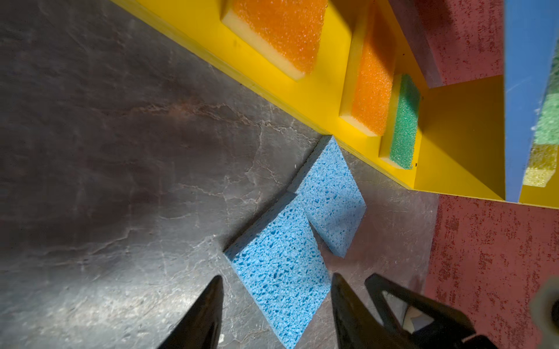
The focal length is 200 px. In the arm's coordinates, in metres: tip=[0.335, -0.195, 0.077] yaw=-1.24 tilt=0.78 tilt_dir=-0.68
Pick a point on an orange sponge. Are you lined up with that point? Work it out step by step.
Orange sponge: pixel (280, 27)
Going straight down, the gripper lands at: (216, 240)
Offset right in the picture ≈ 0.034 m
Offset up in the picture ≈ 0.139 m
Picture right, in the arm's axes = (cos(yaw), sin(yaw)) = (cos(-1.24), sin(-1.24)) = (0.325, -0.946)
Picture up, in the arm's axes = (-sin(yaw), cos(yaw)) = (0.946, 0.325)
Move = offset right × picture right + offset up × picture up = 0.034 × (0.325, -0.946) + 0.139 × (0.946, 0.325) = (0.143, 0.013) m
Target = tip + move = (0.335, -0.195) + (0.143, 0.013) = (0.478, -0.182) m
Distance to move = √(0.143² + 0.013²) = 0.144 m
Lined up (within 0.02 m)? 0.144 ≥ 0.02, so no
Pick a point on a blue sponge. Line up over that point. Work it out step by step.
Blue sponge: pixel (325, 185)
Going straight down, the gripper lands at: (216, 240)
Offset right in the picture ≈ 0.111 m
Offset up in the picture ≈ 0.030 m
Picture right, in the arm's axes = (cos(yaw), sin(yaw)) = (cos(-1.24), sin(-1.24)) = (0.325, -0.946)
Picture up, in the arm's axes = (-sin(yaw), cos(yaw)) = (0.946, 0.325)
Move = offset right × picture right + offset up × picture up = 0.111 × (0.325, -0.946) + 0.030 × (0.946, 0.325) = (0.064, -0.095) m
Target = tip + move = (0.335, -0.195) + (0.064, -0.095) = (0.399, -0.290) m
Distance to move = √(0.064² + (-0.095)²) = 0.115 m
Lined up already (within 0.02 m)? 0.115 ≥ 0.02, so no
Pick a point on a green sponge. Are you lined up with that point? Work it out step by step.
Green sponge: pixel (399, 138)
Going straight down, the gripper lands at: (216, 240)
Offset right in the picture ≈ 0.251 m
Offset up in the picture ≈ 0.080 m
Picture right, in the arm's axes = (cos(yaw), sin(yaw)) = (cos(-1.24), sin(-1.24)) = (0.325, -0.946)
Picture up, in the arm's axes = (-sin(yaw), cos(yaw)) = (0.946, 0.325)
Move = offset right × picture right + offset up × picture up = 0.251 × (0.325, -0.946) + 0.080 × (0.946, 0.325) = (0.157, -0.211) m
Target = tip + move = (0.335, -0.195) + (0.157, -0.211) = (0.492, -0.406) m
Distance to move = √(0.157² + (-0.211)²) = 0.263 m
Lined up (within 0.02 m)? 0.263 ≥ 0.02, so no
